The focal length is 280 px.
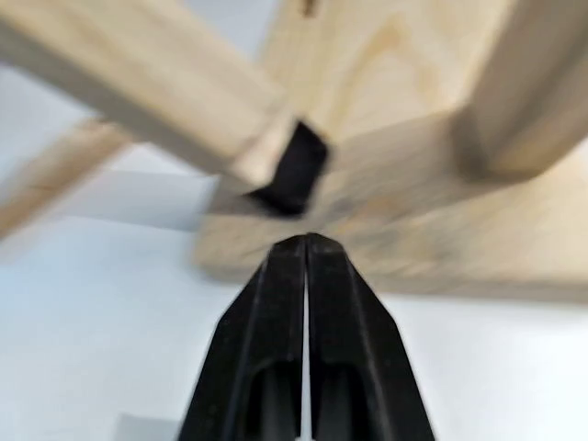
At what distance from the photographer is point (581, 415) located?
74 millimetres

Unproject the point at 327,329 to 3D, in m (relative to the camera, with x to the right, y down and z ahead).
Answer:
(0.006, 0.020, 0.059)

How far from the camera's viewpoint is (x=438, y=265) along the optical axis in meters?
0.09

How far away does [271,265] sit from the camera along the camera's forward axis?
0.246 ft

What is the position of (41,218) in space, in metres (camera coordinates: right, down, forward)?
(-0.174, -0.012, 0.189)

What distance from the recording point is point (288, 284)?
68 millimetres

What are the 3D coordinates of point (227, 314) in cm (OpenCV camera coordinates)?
(-1.6, 1.8, 6.4)

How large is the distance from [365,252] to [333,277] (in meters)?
0.03

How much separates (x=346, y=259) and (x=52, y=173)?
0.22 meters

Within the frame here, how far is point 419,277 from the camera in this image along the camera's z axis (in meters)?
0.09

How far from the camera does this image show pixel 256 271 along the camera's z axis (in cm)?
7.5

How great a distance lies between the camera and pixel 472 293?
89 mm

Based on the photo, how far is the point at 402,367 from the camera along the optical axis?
0.06 meters

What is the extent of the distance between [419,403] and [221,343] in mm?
40

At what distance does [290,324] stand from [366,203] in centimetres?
6.4

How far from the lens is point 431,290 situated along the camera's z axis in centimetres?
9.1

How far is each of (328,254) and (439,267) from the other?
0.131 feet
